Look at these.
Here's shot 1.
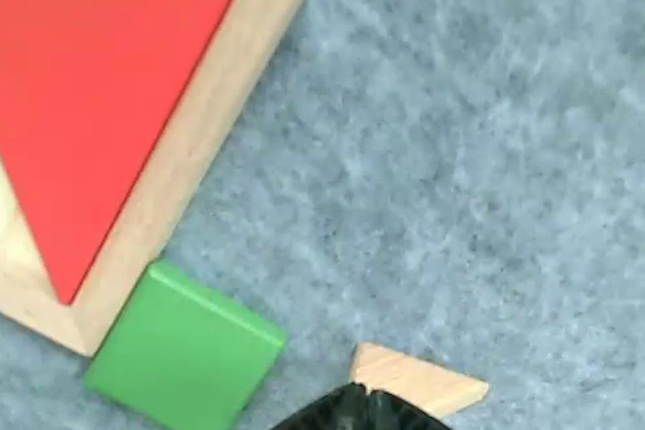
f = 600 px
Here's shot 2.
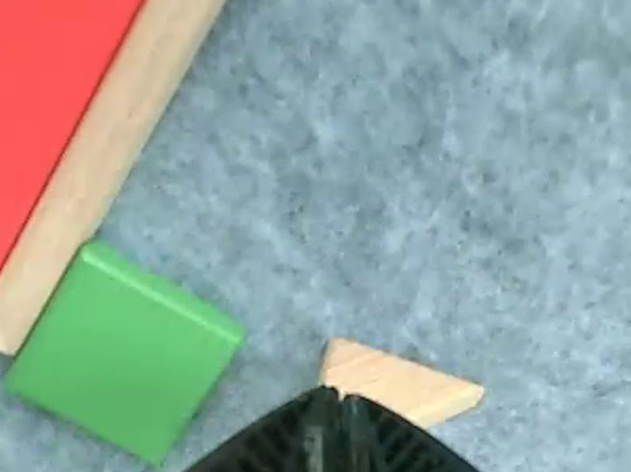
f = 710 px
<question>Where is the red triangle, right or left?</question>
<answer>left</answer>
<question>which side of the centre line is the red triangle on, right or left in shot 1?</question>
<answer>left</answer>
